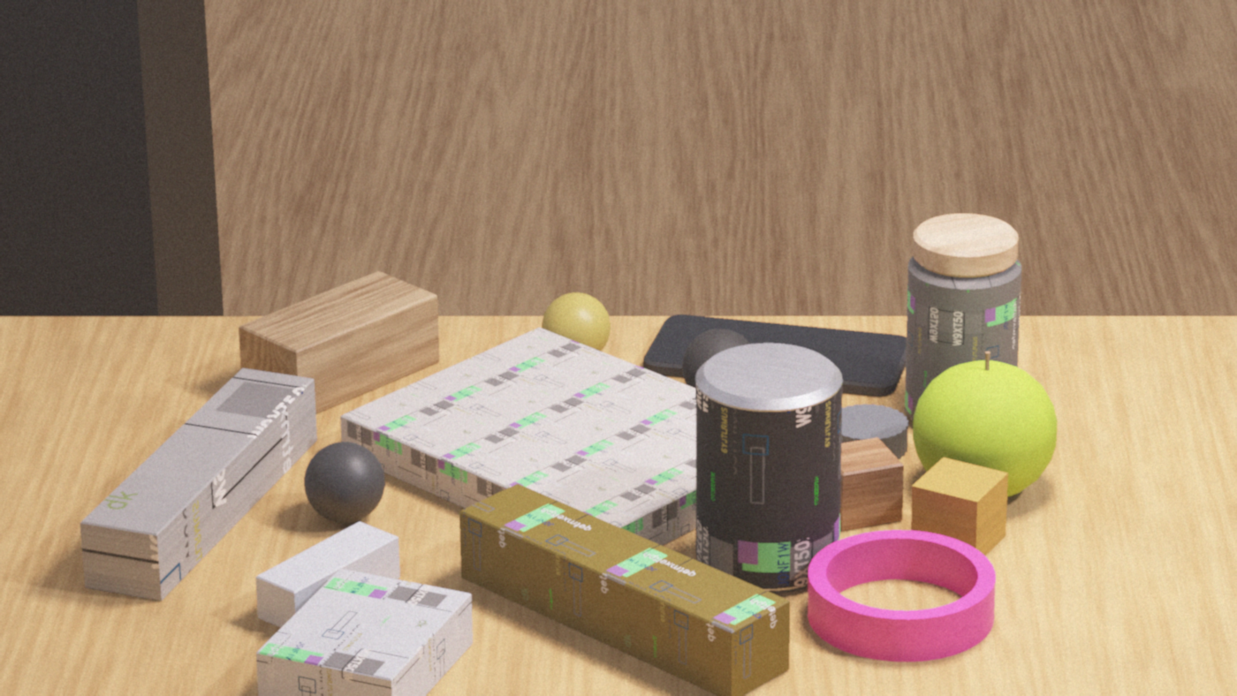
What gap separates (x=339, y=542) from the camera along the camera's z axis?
1901 millimetres

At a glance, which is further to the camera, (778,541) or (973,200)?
(973,200)

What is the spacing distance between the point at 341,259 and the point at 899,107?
76.4 cm

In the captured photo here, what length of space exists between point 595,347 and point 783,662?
362mm

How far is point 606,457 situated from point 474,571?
0.117 metres

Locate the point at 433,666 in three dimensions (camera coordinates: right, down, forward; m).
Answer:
(-0.090, 0.155, 1.812)

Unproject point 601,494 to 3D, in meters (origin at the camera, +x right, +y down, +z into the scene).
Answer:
(-0.009, 0.076, 1.948)

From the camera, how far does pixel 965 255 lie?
6.587 feet

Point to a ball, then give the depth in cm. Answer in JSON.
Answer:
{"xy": [579, 320], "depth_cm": 212.8}

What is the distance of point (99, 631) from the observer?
1.870 meters

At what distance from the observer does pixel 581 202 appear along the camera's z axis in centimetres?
415.7

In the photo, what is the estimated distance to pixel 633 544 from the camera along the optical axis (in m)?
1.864

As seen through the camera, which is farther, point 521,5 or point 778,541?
point 521,5

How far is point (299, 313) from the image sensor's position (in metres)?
2.112

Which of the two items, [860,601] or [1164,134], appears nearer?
[860,601]

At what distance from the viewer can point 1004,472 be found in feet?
6.415

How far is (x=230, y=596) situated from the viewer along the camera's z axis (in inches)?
74.89

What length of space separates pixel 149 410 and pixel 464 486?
0.221 meters
